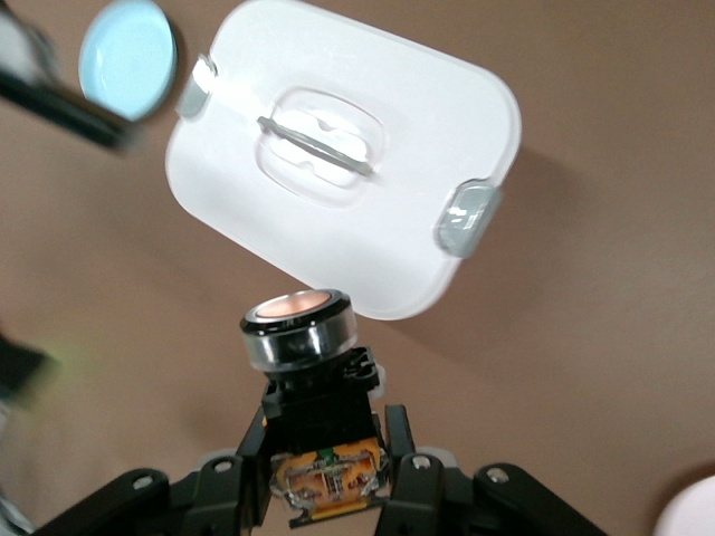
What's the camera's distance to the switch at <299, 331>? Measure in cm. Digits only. 11.9
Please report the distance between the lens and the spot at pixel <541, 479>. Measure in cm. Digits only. 48.1
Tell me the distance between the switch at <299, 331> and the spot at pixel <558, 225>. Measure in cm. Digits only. 43.7
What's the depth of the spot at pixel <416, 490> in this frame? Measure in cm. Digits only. 10.2
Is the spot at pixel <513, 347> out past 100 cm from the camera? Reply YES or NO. NO
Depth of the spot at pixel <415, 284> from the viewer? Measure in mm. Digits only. 373
